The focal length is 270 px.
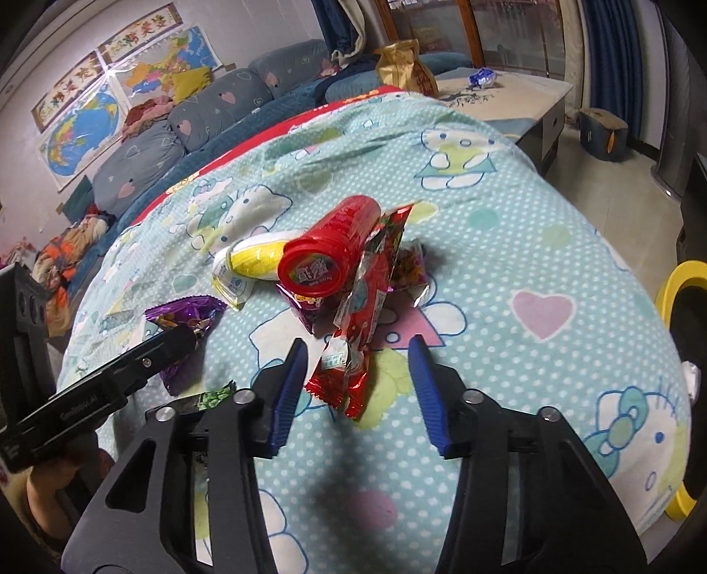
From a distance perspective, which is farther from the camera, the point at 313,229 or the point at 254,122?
the point at 254,122

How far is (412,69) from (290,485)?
40.53 inches

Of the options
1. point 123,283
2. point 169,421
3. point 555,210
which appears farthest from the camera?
point 123,283

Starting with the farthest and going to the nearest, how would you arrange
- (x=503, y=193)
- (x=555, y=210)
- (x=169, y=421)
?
1. (x=503, y=193)
2. (x=555, y=210)
3. (x=169, y=421)

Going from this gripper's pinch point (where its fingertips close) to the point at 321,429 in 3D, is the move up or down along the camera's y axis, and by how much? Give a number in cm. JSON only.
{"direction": "down", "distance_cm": 3.3}

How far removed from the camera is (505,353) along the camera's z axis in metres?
0.106

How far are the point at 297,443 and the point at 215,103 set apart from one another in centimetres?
264.9

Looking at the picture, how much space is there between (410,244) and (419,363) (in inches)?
3.05

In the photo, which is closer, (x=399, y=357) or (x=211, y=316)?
(x=399, y=357)

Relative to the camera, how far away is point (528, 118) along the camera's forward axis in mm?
547

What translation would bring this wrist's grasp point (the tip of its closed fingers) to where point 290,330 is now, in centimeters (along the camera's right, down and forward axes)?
(-3.8, -0.8, 2.7)

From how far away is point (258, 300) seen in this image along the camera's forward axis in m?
0.186

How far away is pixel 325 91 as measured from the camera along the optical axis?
1.660 m

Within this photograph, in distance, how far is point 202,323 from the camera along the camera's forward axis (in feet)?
0.587

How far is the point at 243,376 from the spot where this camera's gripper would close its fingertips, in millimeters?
72

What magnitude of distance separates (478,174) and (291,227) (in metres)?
0.165

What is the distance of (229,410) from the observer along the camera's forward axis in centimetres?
6.9

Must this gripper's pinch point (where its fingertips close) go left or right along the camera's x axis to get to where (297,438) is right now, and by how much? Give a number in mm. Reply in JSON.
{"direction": "left", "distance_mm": 28}

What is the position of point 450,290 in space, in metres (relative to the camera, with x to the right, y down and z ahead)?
(0.051, 0.005, 0.137)

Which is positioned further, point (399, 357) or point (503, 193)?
point (503, 193)

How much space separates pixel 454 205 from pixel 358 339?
123 mm

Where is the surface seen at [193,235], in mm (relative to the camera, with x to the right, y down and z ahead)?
(-180, -53, 268)

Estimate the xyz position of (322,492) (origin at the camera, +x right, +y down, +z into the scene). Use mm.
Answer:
(-13, 92, 91)

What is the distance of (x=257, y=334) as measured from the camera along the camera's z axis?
164mm

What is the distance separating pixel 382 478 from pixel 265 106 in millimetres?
2362

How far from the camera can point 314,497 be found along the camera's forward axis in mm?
91

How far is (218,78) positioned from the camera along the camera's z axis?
6.015 feet
